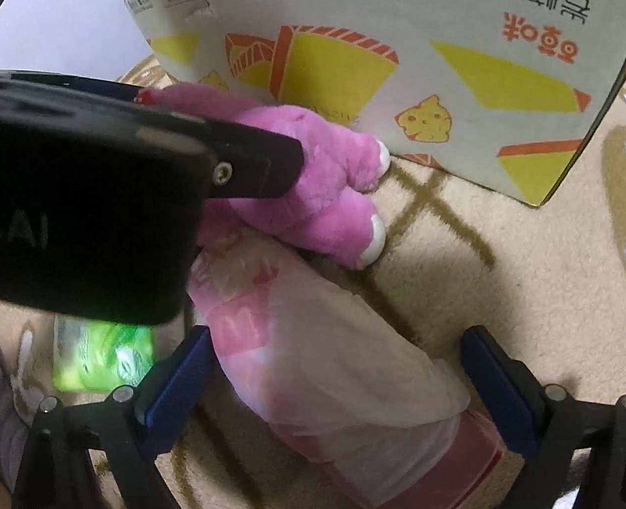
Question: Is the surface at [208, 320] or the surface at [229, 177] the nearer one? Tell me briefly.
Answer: The nearer one is the surface at [229, 177].

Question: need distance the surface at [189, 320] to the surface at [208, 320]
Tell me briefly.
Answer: Approximately 2.6 cm.

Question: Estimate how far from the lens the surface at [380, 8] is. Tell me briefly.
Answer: Somewhere near 7.3 cm.

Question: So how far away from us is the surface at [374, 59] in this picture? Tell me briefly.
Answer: Close to 9.5 cm.

